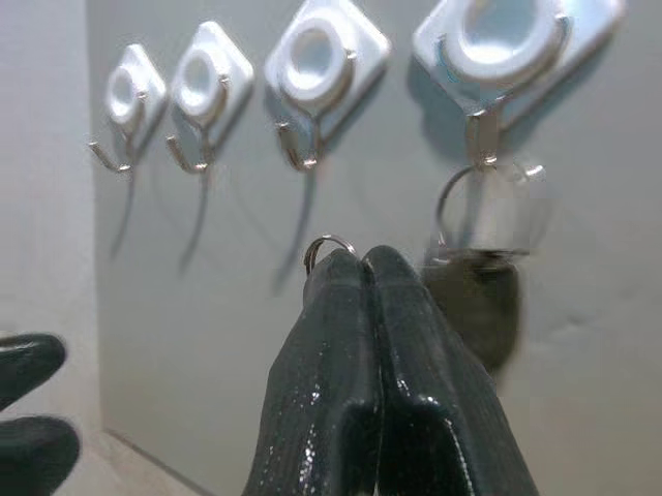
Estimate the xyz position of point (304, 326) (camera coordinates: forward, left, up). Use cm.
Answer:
(6.8, 0.4, -1.3)

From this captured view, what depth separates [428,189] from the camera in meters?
0.142

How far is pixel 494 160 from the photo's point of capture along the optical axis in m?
0.128

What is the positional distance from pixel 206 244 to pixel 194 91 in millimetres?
75

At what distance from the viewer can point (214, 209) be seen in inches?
8.27

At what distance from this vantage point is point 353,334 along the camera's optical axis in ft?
0.207

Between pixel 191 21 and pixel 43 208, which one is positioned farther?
pixel 43 208

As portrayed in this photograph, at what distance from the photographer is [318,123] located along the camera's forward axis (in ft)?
0.540

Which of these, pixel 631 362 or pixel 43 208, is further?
pixel 43 208

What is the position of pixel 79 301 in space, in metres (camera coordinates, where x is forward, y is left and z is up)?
(0.315, 0.190, -0.044)

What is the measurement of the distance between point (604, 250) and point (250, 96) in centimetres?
14.8

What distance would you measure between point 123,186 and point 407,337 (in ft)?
0.812

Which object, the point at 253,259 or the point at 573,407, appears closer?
the point at 573,407

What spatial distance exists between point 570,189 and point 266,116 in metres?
0.124

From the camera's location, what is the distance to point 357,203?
0.160m

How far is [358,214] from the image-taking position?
160 millimetres

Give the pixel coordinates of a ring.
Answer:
(470, 206)

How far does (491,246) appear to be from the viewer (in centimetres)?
13.0
